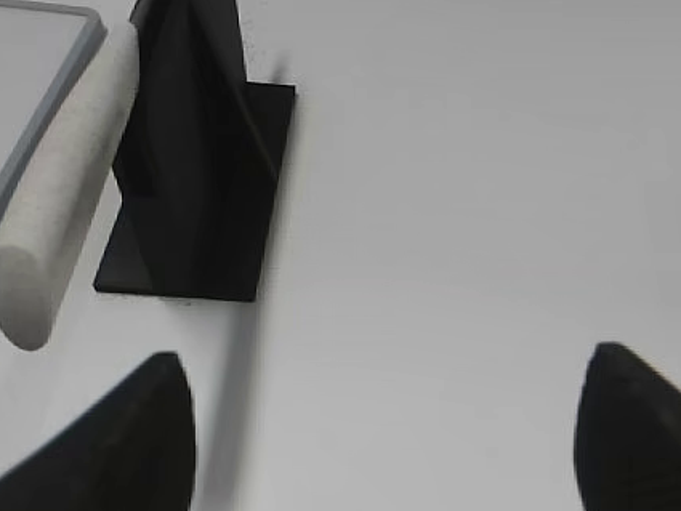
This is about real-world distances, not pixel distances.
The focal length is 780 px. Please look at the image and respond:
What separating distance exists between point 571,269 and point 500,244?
0.127ft

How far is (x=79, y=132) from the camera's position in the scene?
0.844 ft

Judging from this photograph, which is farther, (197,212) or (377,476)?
(197,212)

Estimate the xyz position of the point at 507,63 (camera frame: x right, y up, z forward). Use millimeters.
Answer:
(107, 123, 498)

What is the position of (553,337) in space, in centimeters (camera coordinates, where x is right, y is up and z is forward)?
(10.3, -4.0, 37.6)

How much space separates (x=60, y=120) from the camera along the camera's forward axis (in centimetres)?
26.0

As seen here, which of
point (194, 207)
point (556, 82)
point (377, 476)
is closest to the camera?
point (377, 476)

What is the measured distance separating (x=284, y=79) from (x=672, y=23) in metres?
0.266

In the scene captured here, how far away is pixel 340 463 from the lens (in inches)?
13.40

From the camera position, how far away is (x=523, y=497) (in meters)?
0.330

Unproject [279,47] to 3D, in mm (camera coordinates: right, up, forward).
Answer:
(-39, 133, 507)

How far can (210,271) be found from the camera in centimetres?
39.7

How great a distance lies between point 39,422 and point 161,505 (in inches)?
10.83

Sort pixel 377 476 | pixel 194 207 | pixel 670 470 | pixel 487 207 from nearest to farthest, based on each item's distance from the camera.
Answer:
pixel 670 470 → pixel 377 476 → pixel 194 207 → pixel 487 207

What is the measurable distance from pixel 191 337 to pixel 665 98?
320 millimetres

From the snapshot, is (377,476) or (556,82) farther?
(556,82)

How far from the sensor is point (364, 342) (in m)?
0.377

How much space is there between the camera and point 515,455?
34.1cm

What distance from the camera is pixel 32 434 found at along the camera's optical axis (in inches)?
13.83

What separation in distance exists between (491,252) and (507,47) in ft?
0.559

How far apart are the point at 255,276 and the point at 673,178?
0.242m

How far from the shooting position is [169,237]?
1.177 ft
